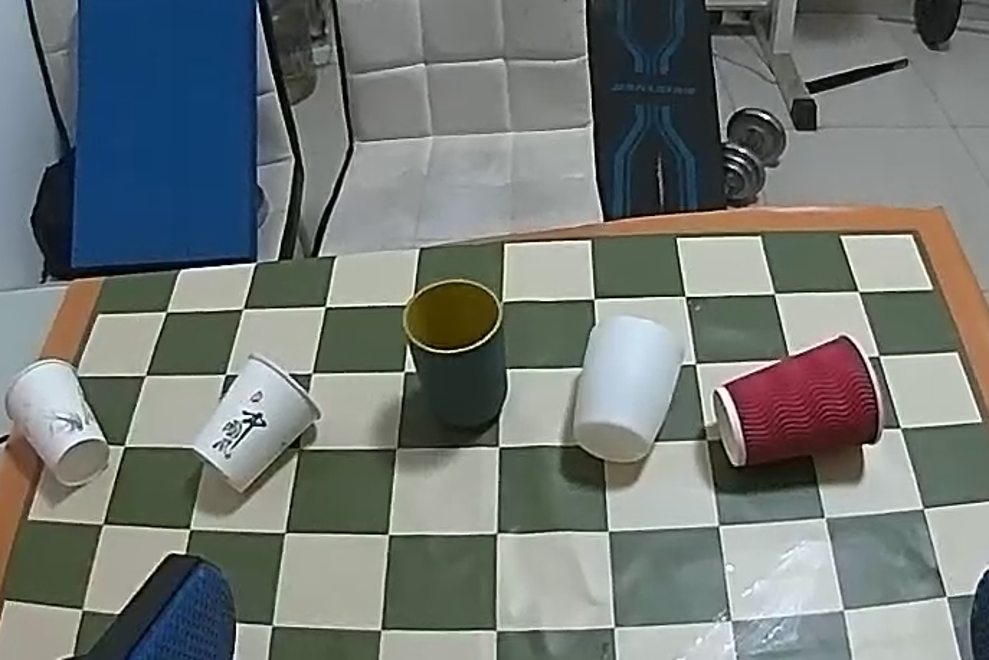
Rotate the picture 90 degrees clockwise: which edge, top or bottom, is the red ribbed cup now closer to?
Bottom.
Is a small rightward camera yaw a good way to centre the red ribbed cup?
Yes.
